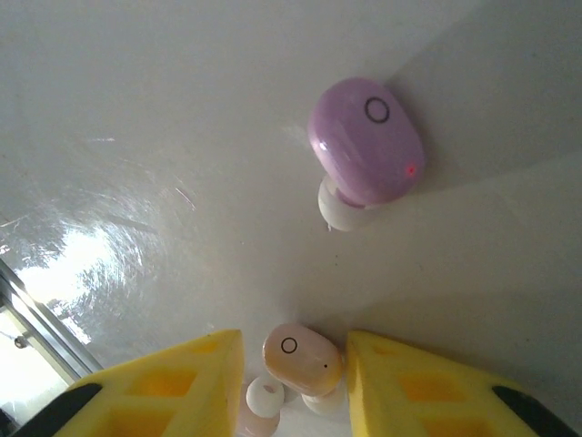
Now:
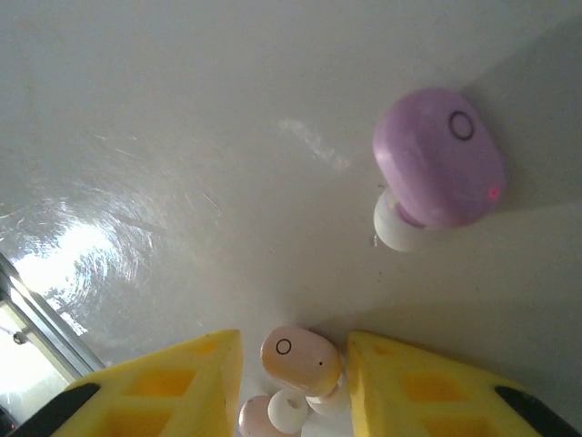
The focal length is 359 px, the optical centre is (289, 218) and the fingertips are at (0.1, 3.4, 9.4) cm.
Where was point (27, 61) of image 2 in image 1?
[15, 71]
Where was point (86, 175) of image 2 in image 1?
[74, 177]
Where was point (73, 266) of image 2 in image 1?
[68, 268]
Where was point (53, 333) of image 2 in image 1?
[53, 337]
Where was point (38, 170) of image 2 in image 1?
[30, 174]
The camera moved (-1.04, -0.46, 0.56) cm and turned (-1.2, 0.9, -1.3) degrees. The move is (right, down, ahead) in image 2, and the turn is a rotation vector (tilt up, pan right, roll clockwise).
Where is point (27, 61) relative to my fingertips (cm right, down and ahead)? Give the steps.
In image 1: (15, 71)
Lens distortion: small
With the camera's turn undone = (15, 71) rotated by (1.2, -0.9, 1.3) degrees = (7, 54)
Shift in x = 7 − 27 = -20 px
Pixels from centre = 7 − 289 = -282 px
Depth = (focal length × move right − pixels from centre × move ahead) / shift = (359 × (-1.04) − (-282) × 0.56) / (-20) = (-373.36 − (-157.92)) / (-20) = -215.44 / (-20) = 10.8 cm
Right of the camera = (x − centre x) × depth / focal length = (27 − 289) × 10.8 / 359 = -7.9 cm
Down from the camera = (y − centre y) × depth / focal length = (61 − 218) × 10.8 / 359 = -4.7 cm
From the fingertips = (right, down, depth) − fingertips = (-7.9, -4.7, 10.8) − (0.1, 3.4, 9.4) = (-8.0, -8.1, 1.4) cm
Would closing now pinch that exact spot? no
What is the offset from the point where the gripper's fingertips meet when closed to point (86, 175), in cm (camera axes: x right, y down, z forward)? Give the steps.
In image 1: (74, 177)
Lens distortion: small
With the camera's turn undone = (74, 177) rotated by (1.2, -0.9, 1.3) degrees = (67, 164)
Shift in x = 67 − 86 = -19 px
Pixels from centre = 67 − 289 = -222 px
Depth = (focal length × move right − pixels from centre × move ahead) / shift = (359 × (-1.04) − (-222) × 0.56) / (-19) = (-373.36 − (-124.32)) / (-19) = -249.04 / (-19) = 13.1 cm
Right of the camera = (x − centre x) × depth / focal length = (86 − 289) × 13.1 / 359 = -7.4 cm
Down from the camera = (y − centre y) × depth / focal length = (175 − 218) × 13.1 / 359 = -1.6 cm
From the fingertips = (right, down, depth) − fingertips = (-7.4, -1.6, 13.1) − (0.1, 3.4, 9.4) = (-7.5, -5.0, 3.7) cm
Would closing now pinch that exact spot? no
